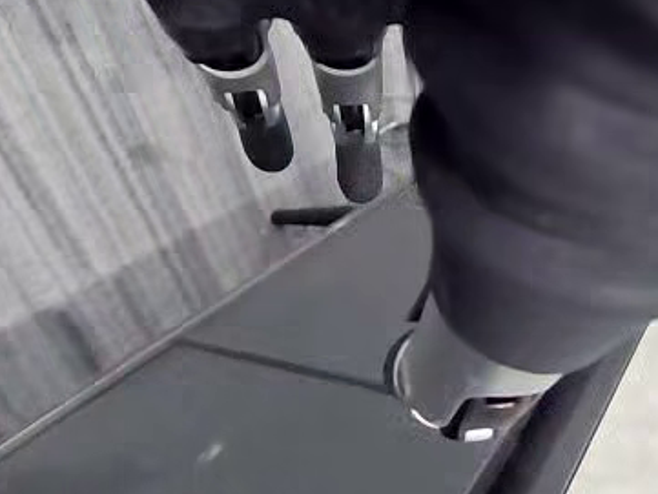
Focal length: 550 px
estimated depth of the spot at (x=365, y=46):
13.0 centimeters.
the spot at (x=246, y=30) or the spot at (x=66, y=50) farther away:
The spot at (x=66, y=50).
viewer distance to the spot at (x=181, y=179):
80.2 centimeters.
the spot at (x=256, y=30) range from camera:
13.0 centimeters.
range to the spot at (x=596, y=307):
6.1 centimeters.
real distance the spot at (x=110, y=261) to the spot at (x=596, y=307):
74.4 centimeters.
